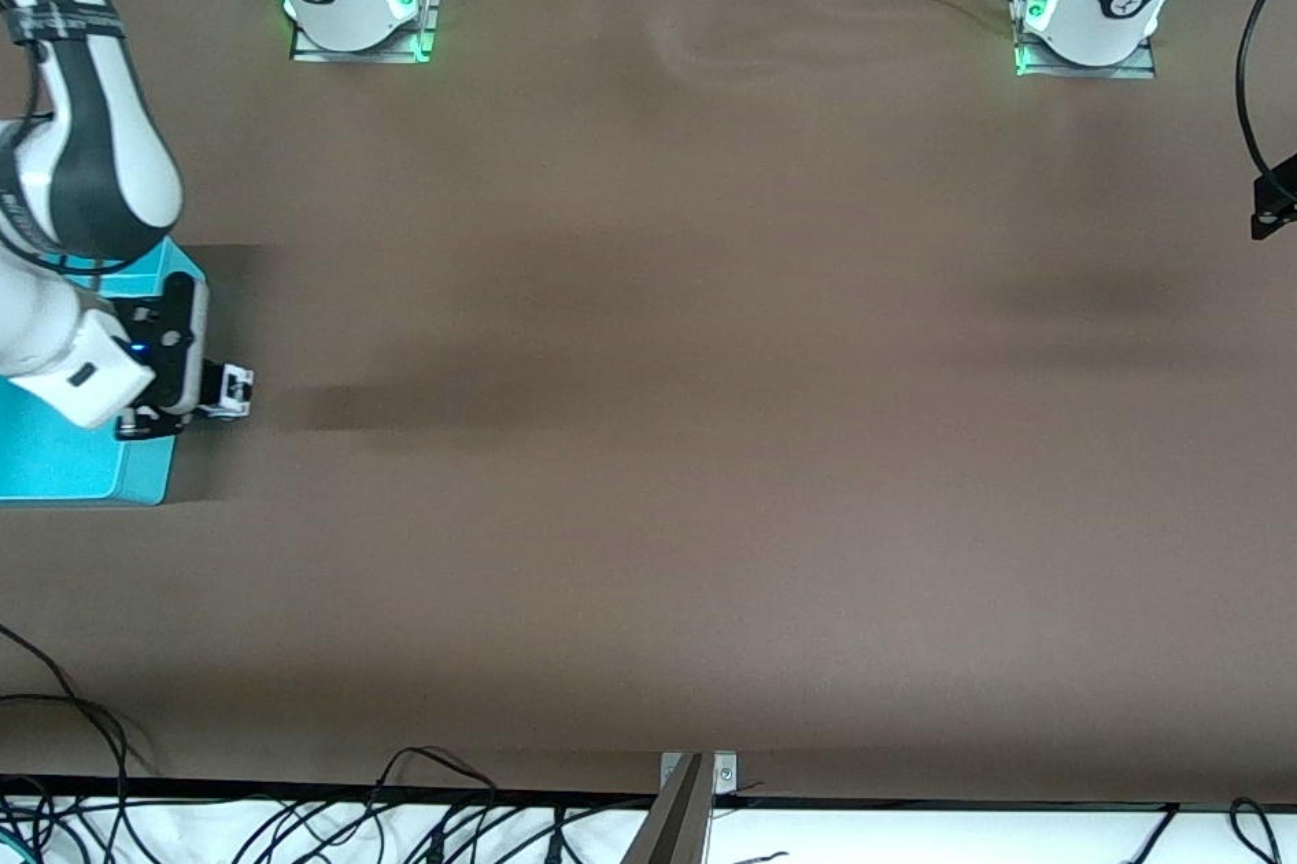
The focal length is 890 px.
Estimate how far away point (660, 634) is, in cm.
100.3
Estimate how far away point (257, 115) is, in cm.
122.3
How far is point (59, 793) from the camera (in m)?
0.961
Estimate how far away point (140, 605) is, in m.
1.012
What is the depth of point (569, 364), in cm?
110.8
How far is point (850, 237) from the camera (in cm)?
116.2
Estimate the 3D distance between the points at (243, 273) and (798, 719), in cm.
88.3
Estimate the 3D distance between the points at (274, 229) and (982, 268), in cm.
92.0
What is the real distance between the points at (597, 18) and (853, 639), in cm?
89.7
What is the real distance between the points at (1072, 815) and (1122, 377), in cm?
50.3
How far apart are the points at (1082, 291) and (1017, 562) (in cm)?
35.9
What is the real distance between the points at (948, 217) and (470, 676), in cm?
81.0
